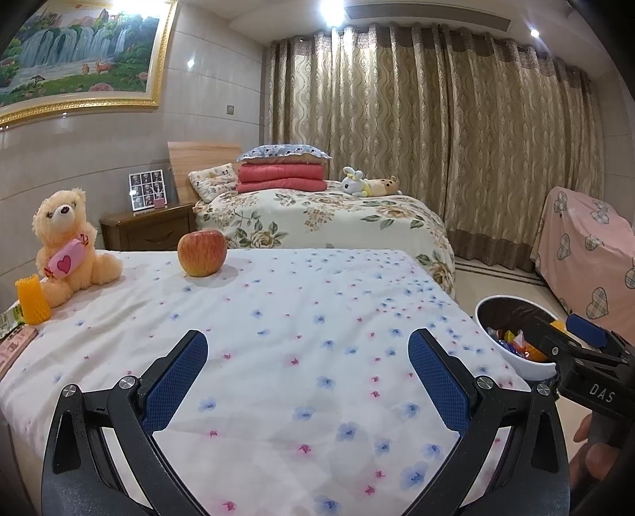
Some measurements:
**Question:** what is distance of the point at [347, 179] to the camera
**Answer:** 1.4 m

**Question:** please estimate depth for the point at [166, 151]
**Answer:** 1.4 m

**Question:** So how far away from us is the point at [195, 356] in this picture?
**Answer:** 0.1 m

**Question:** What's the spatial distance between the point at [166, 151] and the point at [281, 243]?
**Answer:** 1.2 m

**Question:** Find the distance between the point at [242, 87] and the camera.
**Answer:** 1.9 m

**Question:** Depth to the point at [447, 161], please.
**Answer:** 1.7 m

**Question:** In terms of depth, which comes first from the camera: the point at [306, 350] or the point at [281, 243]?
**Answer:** the point at [306, 350]

